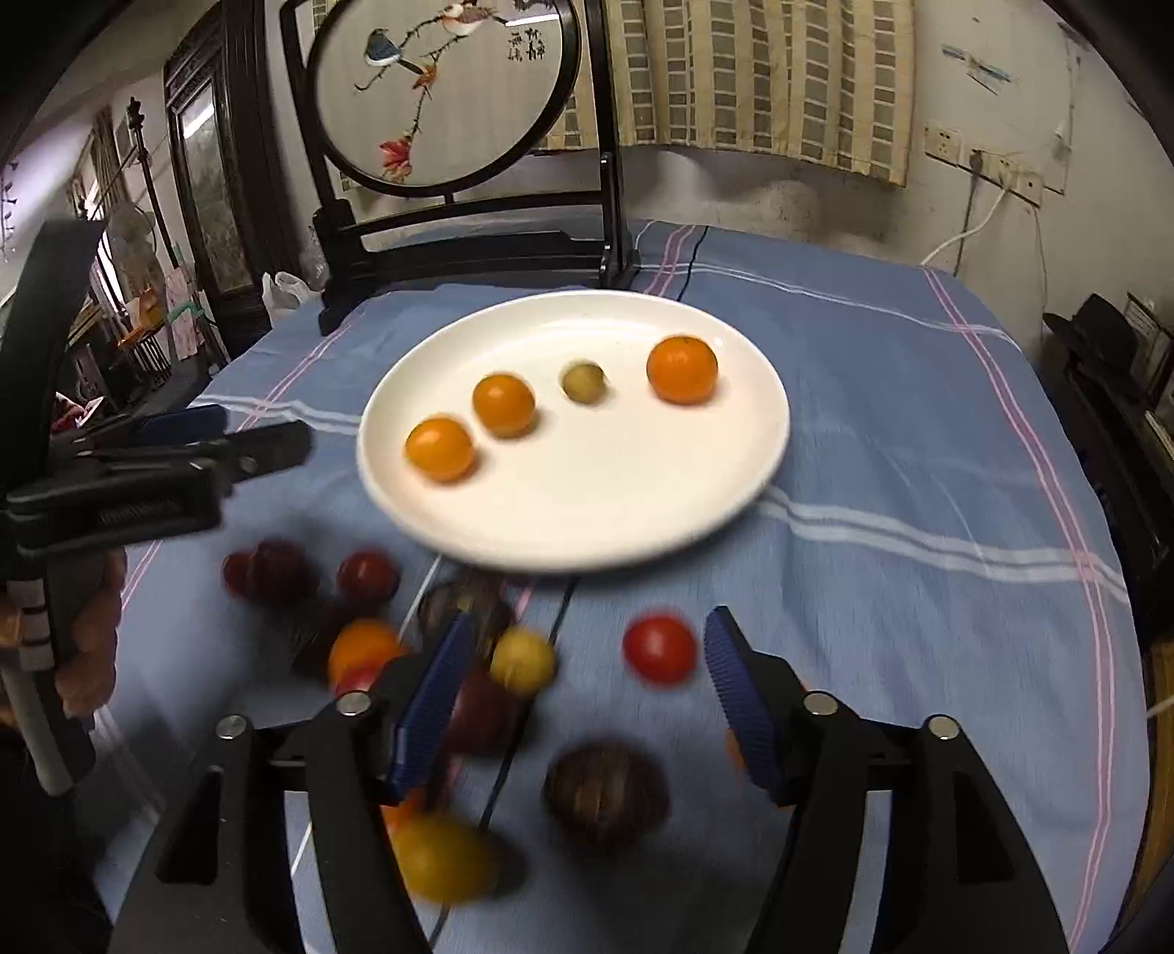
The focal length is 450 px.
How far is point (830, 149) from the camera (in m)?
0.561
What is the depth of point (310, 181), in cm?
104.1
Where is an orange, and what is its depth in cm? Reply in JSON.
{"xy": [682, 365], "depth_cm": 26.1}
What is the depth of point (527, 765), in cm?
15.6
